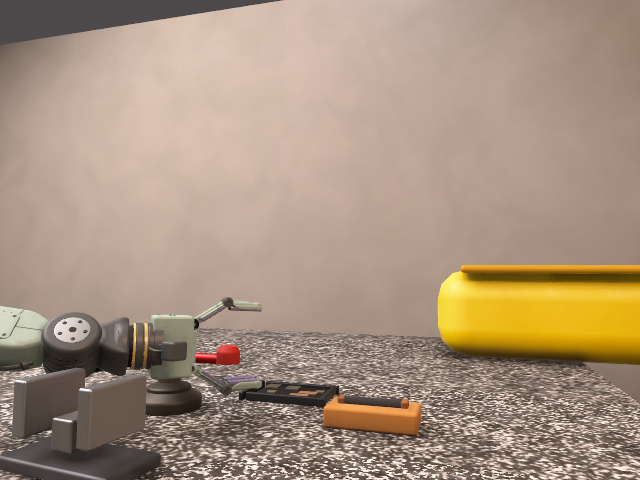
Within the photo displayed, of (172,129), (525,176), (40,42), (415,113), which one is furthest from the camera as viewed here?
(40,42)

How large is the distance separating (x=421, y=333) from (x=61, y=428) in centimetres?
193.6

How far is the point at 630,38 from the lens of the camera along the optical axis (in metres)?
2.127

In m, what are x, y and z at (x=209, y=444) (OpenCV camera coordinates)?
(-0.138, 0.256, 0.611)

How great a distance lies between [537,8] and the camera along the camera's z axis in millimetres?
2243

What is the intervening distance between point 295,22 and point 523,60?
1.159 metres

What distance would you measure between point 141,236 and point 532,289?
85.70 inches

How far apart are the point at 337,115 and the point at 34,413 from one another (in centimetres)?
214.8

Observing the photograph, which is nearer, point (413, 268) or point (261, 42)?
point (413, 268)

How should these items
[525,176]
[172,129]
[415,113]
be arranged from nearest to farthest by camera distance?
1. [525,176]
2. [415,113]
3. [172,129]

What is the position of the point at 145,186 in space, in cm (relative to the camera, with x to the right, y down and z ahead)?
(-98.6, -30.2, 276.2)

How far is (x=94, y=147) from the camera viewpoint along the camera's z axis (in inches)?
113.34

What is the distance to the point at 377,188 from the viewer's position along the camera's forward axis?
2391mm

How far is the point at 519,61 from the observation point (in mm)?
2249

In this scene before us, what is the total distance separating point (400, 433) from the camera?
649mm

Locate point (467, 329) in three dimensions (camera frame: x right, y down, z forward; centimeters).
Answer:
(37.0, 22.4, 122.6)

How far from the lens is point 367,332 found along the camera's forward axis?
2355 millimetres

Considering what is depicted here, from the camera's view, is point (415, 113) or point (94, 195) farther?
point (94, 195)

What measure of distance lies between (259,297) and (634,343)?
1.740 meters

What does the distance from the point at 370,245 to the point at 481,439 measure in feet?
5.773

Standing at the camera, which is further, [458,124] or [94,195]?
[94,195]

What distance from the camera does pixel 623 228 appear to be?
2.083 meters

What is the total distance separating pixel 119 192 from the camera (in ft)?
9.212
